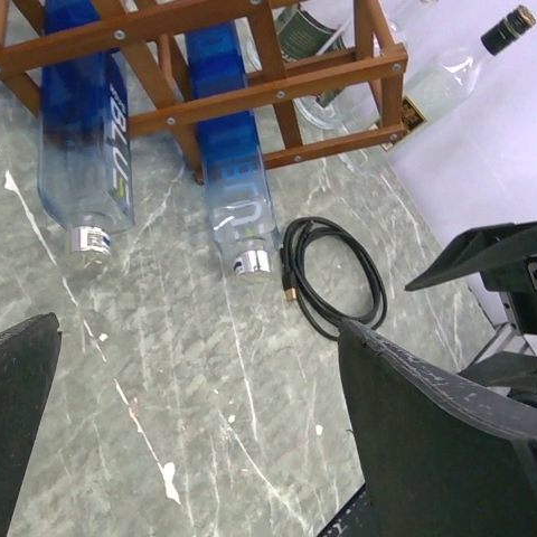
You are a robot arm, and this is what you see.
**Say whether the blue bottle at (84,170) is less than 17 cm from the pincer tips. (Y/N)**
N

